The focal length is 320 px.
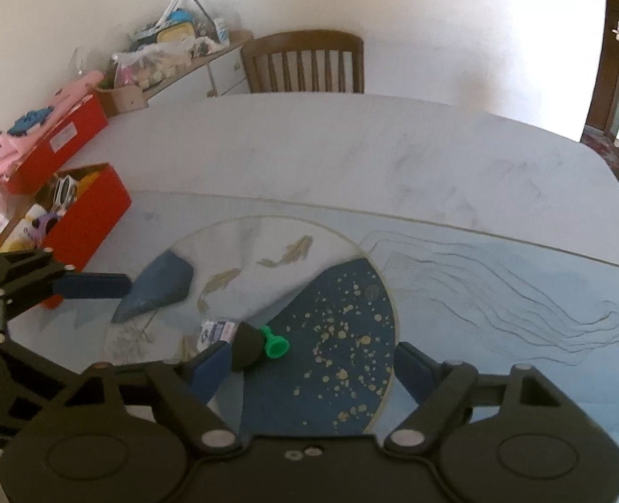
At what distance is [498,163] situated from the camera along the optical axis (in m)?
0.324

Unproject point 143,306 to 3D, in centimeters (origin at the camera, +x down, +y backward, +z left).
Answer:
(4.6, -25.5, 14.8)

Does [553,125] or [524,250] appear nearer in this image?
[524,250]

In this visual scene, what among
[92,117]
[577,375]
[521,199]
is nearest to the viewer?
[577,375]

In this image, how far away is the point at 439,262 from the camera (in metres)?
0.243

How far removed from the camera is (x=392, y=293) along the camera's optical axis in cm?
23.1

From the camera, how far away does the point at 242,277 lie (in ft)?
0.857

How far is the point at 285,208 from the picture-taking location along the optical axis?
12.27 inches

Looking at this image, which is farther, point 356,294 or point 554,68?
point 554,68

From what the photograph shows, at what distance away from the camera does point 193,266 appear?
27.8cm

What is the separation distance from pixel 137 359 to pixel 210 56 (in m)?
0.996

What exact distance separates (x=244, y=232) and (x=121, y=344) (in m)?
0.153

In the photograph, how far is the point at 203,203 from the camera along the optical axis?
0.340 meters

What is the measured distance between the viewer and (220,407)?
18.8 cm

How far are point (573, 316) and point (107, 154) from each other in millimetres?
733

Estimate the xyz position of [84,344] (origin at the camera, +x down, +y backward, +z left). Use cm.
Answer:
(8.2, -23.4, 21.0)

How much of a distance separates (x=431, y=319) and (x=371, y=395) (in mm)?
70

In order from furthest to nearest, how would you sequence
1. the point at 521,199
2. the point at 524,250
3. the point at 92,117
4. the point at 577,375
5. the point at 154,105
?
1. the point at 154,105
2. the point at 92,117
3. the point at 521,199
4. the point at 524,250
5. the point at 577,375

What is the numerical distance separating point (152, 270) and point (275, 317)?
0.141m

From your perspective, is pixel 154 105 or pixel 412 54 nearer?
pixel 154 105

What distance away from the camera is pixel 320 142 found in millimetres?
391

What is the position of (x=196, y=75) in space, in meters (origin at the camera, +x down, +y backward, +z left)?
(-0.538, -0.820, 0.342)

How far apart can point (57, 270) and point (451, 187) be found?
1.138 ft
